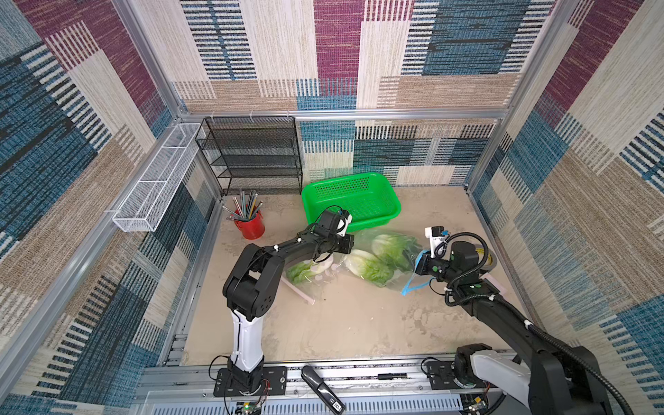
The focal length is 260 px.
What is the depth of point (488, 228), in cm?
113.8
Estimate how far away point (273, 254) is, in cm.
58.0
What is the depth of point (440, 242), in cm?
75.3
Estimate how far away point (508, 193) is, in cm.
100.2
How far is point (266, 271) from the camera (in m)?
0.528
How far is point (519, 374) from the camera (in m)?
0.522
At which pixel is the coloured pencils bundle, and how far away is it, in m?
(250, 210), 1.024 m
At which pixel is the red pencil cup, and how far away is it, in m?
(253, 229), 1.060 m
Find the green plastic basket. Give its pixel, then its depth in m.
(367, 199), 1.190 m
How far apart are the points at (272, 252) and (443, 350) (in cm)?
61.8
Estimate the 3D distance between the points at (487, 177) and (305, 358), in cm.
101.8
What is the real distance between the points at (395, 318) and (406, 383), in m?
0.179
